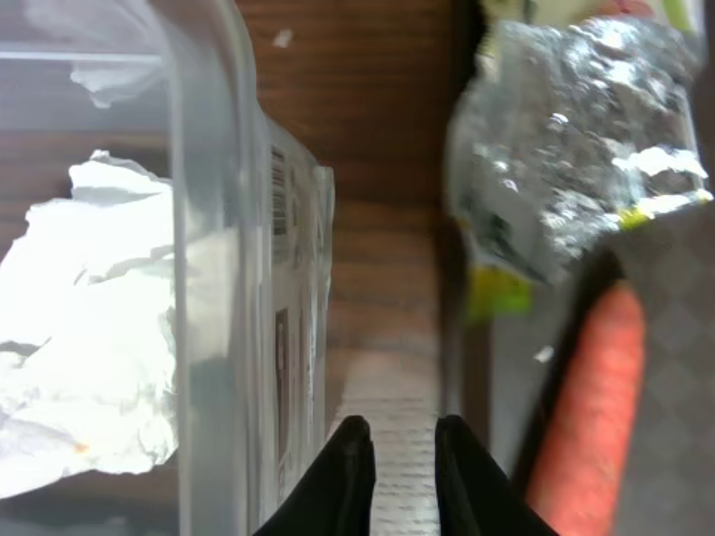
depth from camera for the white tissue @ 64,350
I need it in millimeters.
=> It's 154 mm away.
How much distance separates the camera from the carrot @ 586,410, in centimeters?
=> 13 cm from the camera.
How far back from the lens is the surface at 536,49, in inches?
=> About 4 in.
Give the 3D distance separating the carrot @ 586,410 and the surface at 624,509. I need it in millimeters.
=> Best guess: 47 mm.
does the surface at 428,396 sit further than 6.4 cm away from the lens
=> Yep.
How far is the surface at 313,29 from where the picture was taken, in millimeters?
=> About 150 mm from the camera.
